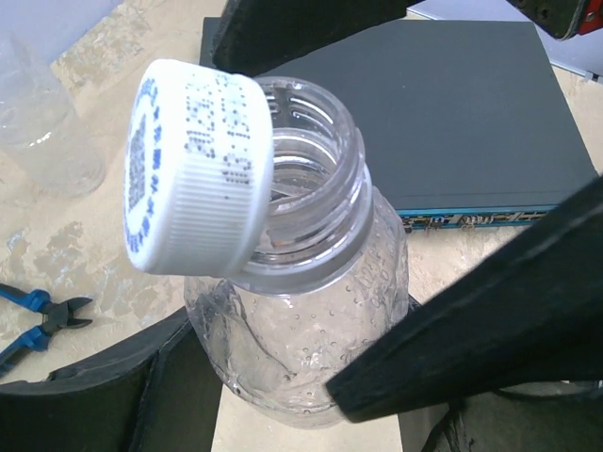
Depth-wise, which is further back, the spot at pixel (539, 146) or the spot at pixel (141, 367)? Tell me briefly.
Probably the spot at pixel (539, 146).
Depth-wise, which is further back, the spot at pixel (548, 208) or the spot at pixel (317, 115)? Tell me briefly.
Probably the spot at pixel (548, 208).
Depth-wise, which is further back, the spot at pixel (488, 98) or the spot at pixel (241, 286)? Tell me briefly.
Probably the spot at pixel (488, 98).
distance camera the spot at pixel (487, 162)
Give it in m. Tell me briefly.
Approximately 0.430 meters.
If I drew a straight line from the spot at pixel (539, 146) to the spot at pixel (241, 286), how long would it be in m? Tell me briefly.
It's about 0.471 meters.
